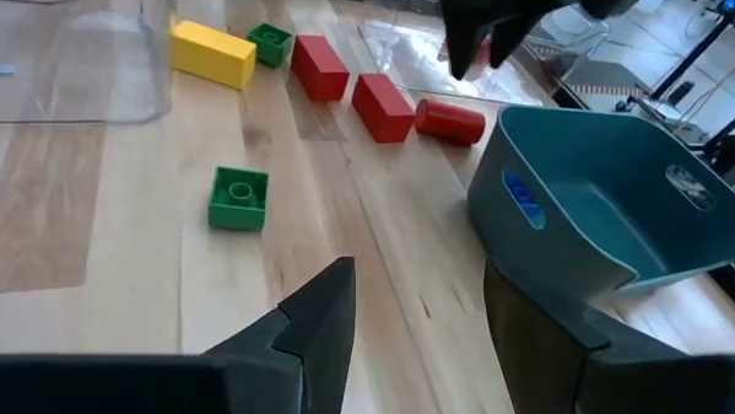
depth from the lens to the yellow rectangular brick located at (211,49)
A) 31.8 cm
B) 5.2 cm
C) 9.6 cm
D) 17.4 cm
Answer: A
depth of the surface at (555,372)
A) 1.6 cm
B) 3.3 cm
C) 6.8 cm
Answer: C
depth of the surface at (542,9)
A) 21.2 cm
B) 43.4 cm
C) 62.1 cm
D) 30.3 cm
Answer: D
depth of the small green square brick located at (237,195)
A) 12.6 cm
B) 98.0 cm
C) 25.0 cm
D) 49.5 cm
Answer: C
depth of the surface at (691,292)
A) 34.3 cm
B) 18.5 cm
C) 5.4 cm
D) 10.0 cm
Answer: A
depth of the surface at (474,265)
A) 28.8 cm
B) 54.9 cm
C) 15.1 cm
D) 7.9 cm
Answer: A
